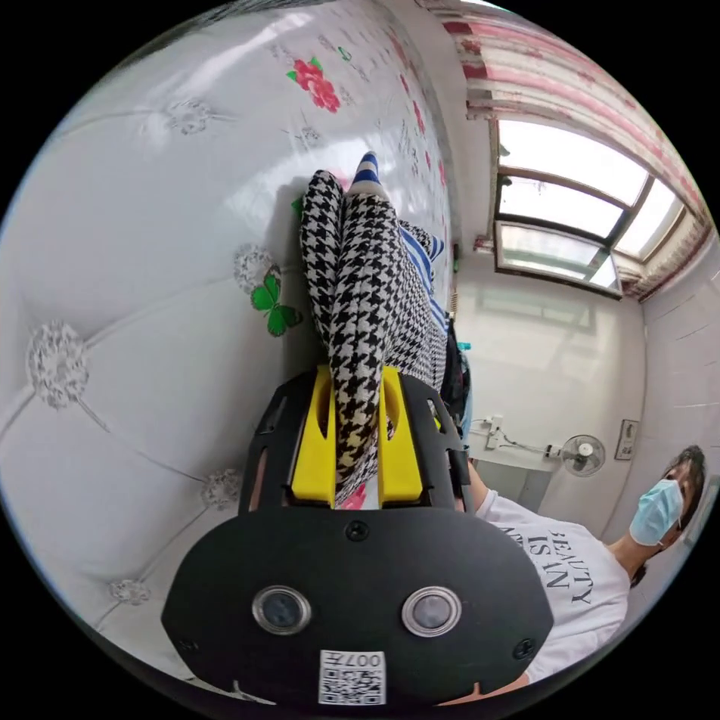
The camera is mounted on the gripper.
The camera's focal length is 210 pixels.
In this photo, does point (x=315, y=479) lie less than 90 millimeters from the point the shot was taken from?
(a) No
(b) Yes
b
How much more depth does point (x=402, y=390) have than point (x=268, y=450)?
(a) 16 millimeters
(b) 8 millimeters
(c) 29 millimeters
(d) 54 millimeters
c
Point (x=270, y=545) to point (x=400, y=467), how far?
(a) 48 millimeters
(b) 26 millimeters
a
